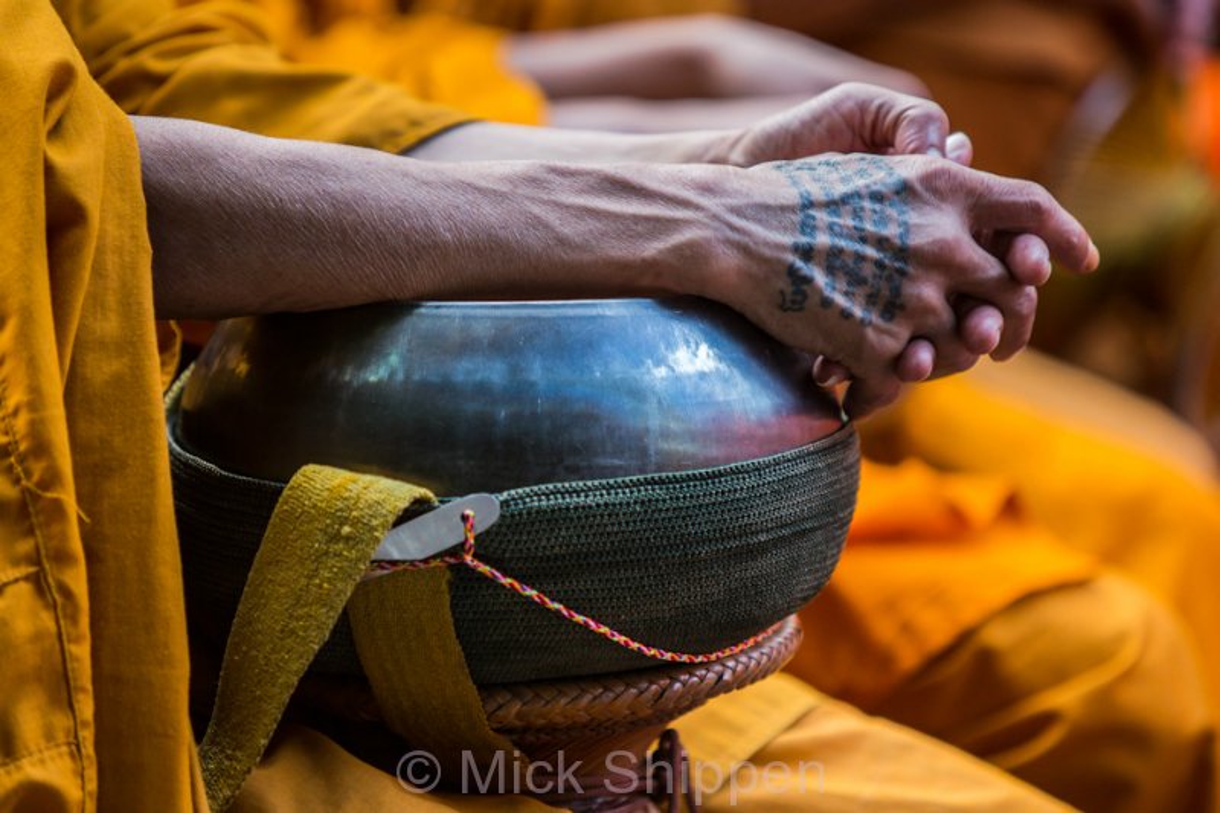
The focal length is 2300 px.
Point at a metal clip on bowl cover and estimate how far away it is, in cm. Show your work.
Pixel: (438, 530)
Edges: (372, 557), (499, 502)
Size in the image = √((499 - 372)² + (557 - 502)²) = 138 px
Real size ≈ 4.6 cm
Depth = focal length · real size / size in the image = 2300 · 4.6 / 138 = 76.7 cm
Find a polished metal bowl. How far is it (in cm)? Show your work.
Pixel: (566, 452)
Edges: (170, 427), (853, 494)
Size in the image = √((853 - 170)² + (494 - 427)²) = 686 px
Real size ≈ 24.1 cm
Depth = focal length · real size / size in the image = 2300 · 24.1 / 686 = 80.8 cm
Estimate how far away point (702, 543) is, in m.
0.805
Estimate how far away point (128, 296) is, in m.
0.753
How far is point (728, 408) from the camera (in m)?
0.817
